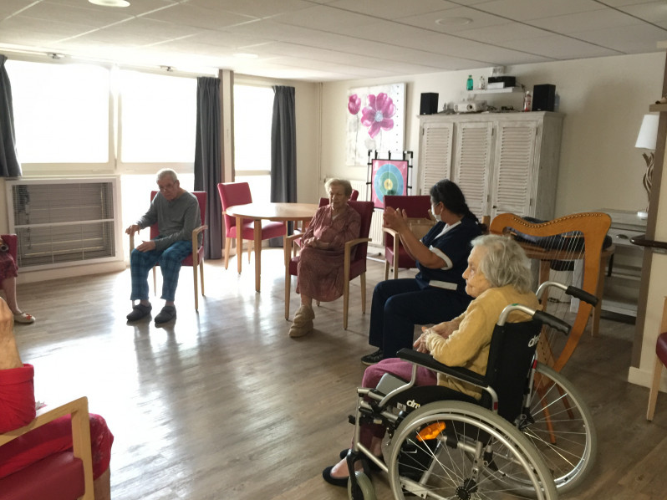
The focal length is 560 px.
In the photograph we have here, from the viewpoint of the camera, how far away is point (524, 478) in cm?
213

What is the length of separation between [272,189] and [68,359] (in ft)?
13.0

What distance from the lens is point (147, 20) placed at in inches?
143

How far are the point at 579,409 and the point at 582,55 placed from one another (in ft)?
12.1

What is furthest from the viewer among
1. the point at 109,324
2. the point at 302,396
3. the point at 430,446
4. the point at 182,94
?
the point at 182,94

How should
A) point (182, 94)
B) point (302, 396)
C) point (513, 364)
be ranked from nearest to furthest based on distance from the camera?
point (513, 364) → point (302, 396) → point (182, 94)

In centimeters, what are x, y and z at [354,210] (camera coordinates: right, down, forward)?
(16, -29, 410)

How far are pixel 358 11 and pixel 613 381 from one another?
2580 mm

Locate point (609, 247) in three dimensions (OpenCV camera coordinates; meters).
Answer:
(1.92, -0.01, 3.89)

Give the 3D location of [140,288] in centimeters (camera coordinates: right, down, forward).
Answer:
(-143, 29, 414)

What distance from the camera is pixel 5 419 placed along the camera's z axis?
1389mm

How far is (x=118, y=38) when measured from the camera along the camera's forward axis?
4.25m

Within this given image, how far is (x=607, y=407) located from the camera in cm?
285

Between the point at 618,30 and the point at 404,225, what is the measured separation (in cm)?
221

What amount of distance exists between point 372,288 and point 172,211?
188 cm

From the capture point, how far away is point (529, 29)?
145 inches

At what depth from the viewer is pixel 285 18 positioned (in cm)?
348

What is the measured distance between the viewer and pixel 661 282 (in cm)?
303

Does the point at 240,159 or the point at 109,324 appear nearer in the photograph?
the point at 109,324

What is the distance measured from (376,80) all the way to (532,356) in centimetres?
527

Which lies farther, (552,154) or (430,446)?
(552,154)

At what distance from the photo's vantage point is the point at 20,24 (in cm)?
383
